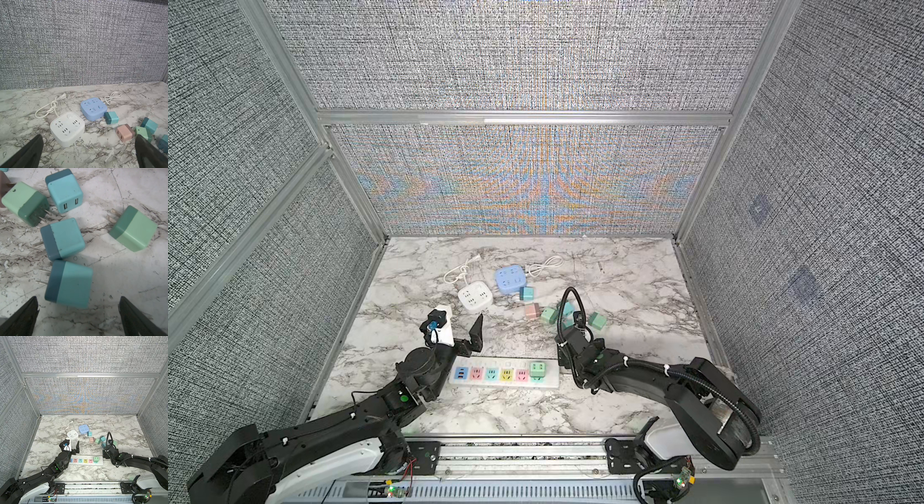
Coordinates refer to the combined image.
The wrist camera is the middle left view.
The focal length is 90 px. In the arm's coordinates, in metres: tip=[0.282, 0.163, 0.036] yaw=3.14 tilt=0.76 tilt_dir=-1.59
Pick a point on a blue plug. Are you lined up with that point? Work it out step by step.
Blue plug: pixel (69, 284)
Going straight down, the gripper lands at: (78, 301)
Offset right in the image ~ -0.009 m
Offset up in the image ~ 0.016 m
Image right, in the arm's axes = (cos(yaw), sin(yaw)) = (cos(3.14), sin(3.14)) = (-1.000, 0.002)
Image up, in the arm's axes = (-sin(yaw), cos(yaw)) = (-0.002, -1.000)
Move = offset right * image right + offset up * image up = -0.009 * (-1.000, 0.002) + 0.016 * (-0.002, -1.000) = (0.009, -0.016) m
Goal = tip + move = (0.282, 0.163) + (0.009, -0.016) = (0.291, 0.147) m
Distance to move = sqrt(0.009**2 + (-0.016)**2) = 0.018 m
Lined up (within 0.02 m)? 0.018 < 0.02, so yes
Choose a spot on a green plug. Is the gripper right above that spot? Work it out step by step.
Green plug: pixel (25, 204)
Going straight down, the gripper lands at: (78, 301)
Offset right in the image ~ -0.067 m
Offset up in the image ~ 0.105 m
Image right, in the arm's axes = (cos(yaw), sin(yaw)) = (cos(3.14), sin(3.14)) = (-1.000, 0.002)
Image up, in the arm's axes = (-sin(yaw), cos(yaw)) = (-0.002, -1.000)
Move = offset right * image right + offset up * image up = -0.067 * (-1.000, 0.002) + 0.105 * (-0.002, -1.000) = (0.067, -0.105) m
Goal = tip + move = (0.282, 0.163) + (0.067, -0.105) = (0.349, 0.058) m
Distance to move = sqrt(0.067**2 + (-0.105)**2) = 0.125 m
Lined up (within 0.02 m)? 0.125 >= 0.02, so no
